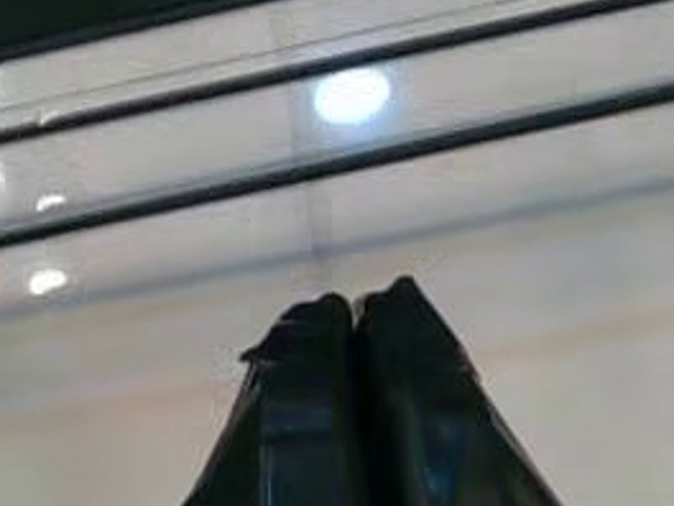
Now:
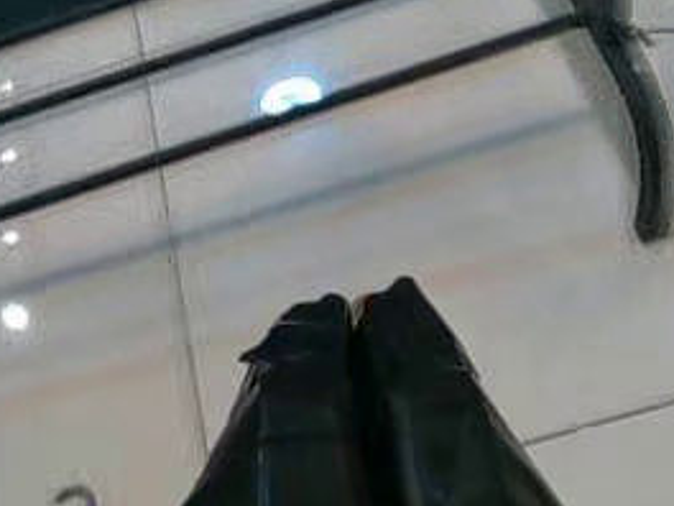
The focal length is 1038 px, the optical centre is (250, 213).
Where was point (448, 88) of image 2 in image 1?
[631, 120]
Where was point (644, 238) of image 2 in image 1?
out of view
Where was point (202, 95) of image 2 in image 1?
[358, 101]
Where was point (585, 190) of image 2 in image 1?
out of view
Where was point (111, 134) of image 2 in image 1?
[256, 132]
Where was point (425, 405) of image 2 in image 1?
on the gripper
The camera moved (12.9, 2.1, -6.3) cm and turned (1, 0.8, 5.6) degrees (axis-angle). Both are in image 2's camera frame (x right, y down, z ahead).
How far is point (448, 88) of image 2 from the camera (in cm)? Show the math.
Match in image 1: (631, 120)
Lens distortion: small
Corrected for the turn = (631, 120) rotated by (-1, -0.8, -5.6) degrees = (604, 103)
Shift in x = 604 - 448 = 156 px
Pixels from centre = 604 - 250 = 354 px
Depth = (focal length × move right - pixels from centre × move ahead) / shift = (1038 × 12.9 - 354 × (-6.3)) / 156 = (13390.2 - (-2230.2)) / 156 = 15620.4 / 156 = 100.1 cm
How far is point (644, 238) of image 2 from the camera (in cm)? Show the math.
Match in image 1: out of view, so can't triangulate
Depth by eye ≈ 84.8 cm
